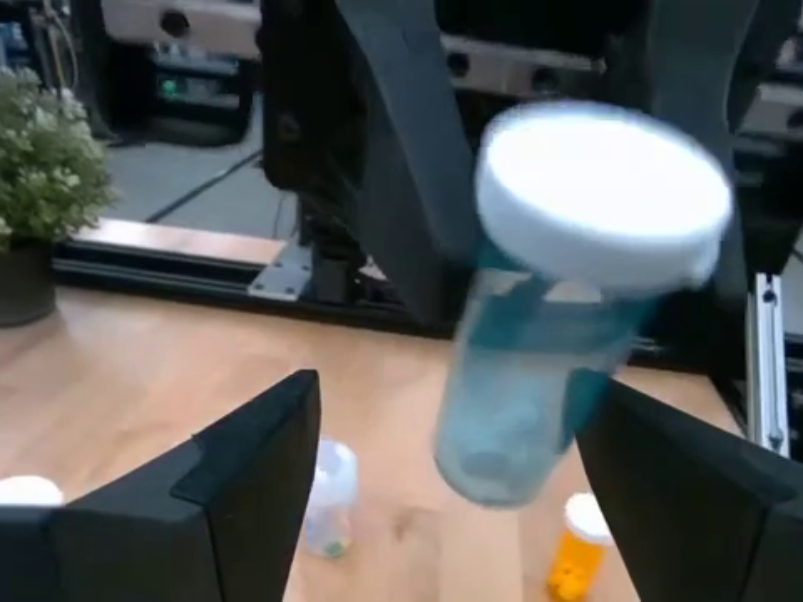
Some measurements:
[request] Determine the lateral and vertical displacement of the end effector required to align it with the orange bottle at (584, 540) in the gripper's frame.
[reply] right: 8.6 centimetres and down: 14.6 centimetres
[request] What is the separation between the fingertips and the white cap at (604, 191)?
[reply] 6.5 centimetres
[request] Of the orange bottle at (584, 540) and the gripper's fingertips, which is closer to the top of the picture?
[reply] the gripper's fingertips
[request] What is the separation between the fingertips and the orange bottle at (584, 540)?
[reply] 20.5 centimetres
